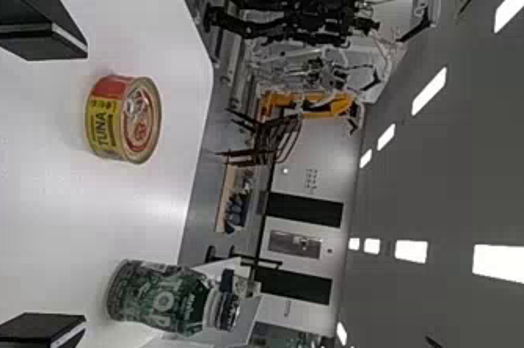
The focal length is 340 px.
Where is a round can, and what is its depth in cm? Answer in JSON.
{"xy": [124, 112], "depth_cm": 26.9}
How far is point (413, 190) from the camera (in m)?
5.320
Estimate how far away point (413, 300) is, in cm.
457.2
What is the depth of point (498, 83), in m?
3.348
